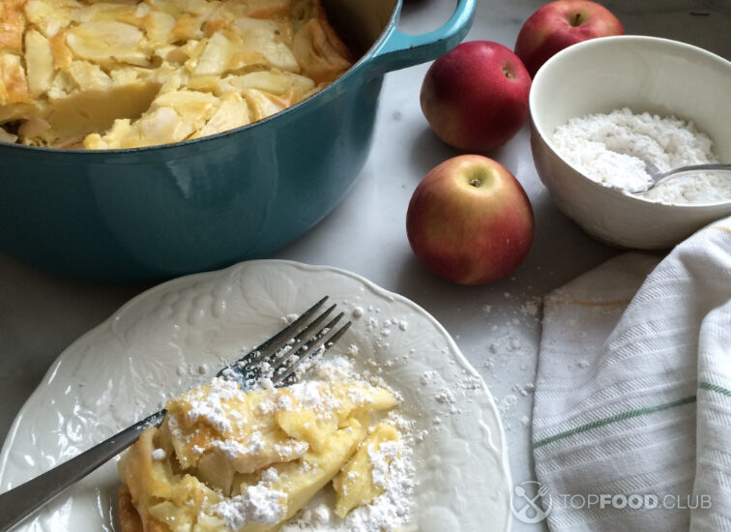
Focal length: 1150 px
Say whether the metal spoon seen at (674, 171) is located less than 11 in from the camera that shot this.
no

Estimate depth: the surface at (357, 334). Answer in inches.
Roughly 23 in from the viewpoint.

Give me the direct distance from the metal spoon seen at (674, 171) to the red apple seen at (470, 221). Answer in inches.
5 in or so.

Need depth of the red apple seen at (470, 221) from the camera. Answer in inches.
Its depth is about 24 in.

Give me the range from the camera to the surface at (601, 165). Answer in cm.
The surface at (601, 165) sits about 63 cm away.

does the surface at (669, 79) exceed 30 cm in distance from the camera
yes

